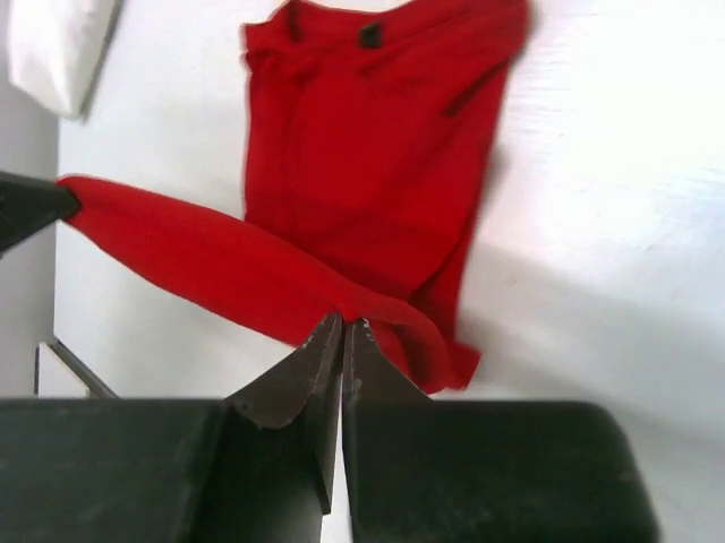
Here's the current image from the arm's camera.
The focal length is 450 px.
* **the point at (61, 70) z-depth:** 54.4 cm
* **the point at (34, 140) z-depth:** 65.3 cm
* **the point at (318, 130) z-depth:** 32.8 cm
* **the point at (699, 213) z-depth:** 20.4 cm
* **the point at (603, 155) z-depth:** 22.6 cm
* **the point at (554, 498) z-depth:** 3.1 cm
